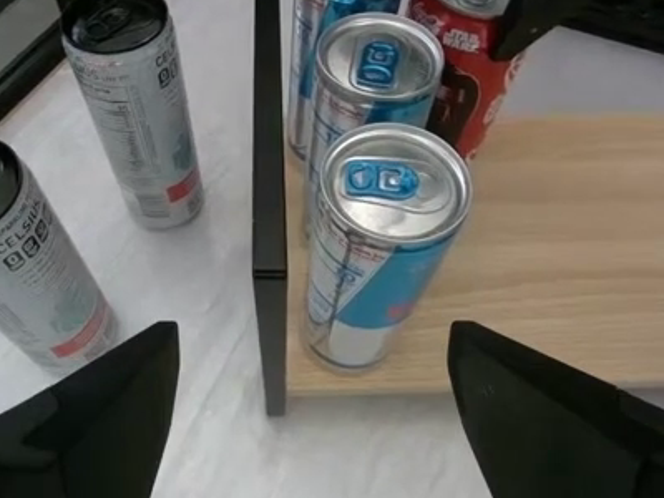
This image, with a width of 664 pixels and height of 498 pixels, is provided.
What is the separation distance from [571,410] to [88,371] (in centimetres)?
6.7

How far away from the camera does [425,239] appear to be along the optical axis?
7.00 inches

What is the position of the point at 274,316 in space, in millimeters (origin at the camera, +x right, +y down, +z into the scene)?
(-21, 24, 190)

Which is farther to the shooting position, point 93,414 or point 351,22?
point 351,22

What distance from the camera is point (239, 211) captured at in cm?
38.8

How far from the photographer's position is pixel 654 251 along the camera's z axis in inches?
13.64

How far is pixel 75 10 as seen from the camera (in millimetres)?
257

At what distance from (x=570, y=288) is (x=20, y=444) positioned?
12.58 inches

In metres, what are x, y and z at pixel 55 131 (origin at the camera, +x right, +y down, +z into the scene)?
(-0.224, -0.095, 0.410)

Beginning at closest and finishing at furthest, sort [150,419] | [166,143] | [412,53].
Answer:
[150,419], [412,53], [166,143]

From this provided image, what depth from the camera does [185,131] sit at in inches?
12.21

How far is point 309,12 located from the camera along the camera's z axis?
25.6 centimetres

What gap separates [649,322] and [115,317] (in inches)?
12.30

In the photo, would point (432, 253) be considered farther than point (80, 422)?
Yes

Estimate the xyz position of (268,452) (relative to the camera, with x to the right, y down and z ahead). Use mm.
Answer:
(-37, 117, 306)

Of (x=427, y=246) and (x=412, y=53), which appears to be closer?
(x=427, y=246)

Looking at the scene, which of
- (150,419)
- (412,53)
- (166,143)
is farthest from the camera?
(166,143)

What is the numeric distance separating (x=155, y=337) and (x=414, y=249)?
10.7 cm

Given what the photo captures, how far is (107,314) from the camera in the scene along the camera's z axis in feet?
1.012

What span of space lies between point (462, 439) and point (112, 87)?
0.273 m

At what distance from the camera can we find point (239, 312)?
34.7cm

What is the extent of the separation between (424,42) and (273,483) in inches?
9.36

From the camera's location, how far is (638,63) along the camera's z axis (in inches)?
19.93
